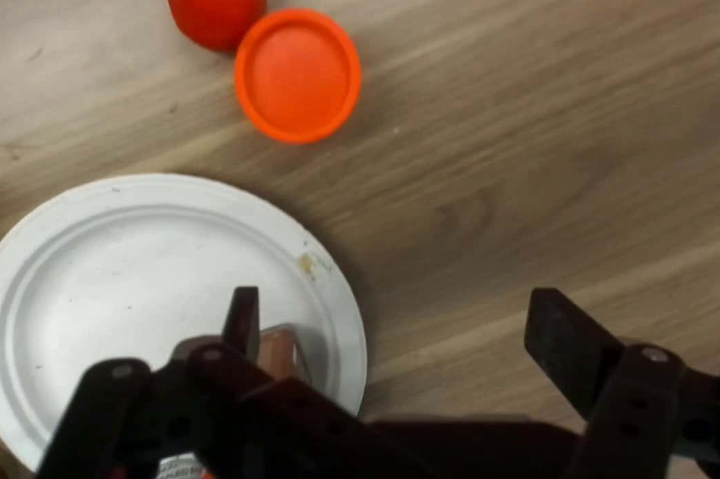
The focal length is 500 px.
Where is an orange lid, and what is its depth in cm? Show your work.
Location: (296, 67)
Endpoints: (235, 76), (360, 76)
Apparent size = 360 - 235 = 125 px
Physical size ≈ 4.9 cm
Distance from the camera = focal length * physical size / apparent size = 500 * 4.9 / 125 = 19.6 cm
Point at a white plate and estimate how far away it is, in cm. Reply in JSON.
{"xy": [116, 269], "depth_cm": 27.8}
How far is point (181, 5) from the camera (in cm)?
20.6
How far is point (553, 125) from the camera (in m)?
0.259
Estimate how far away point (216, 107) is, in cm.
25.7
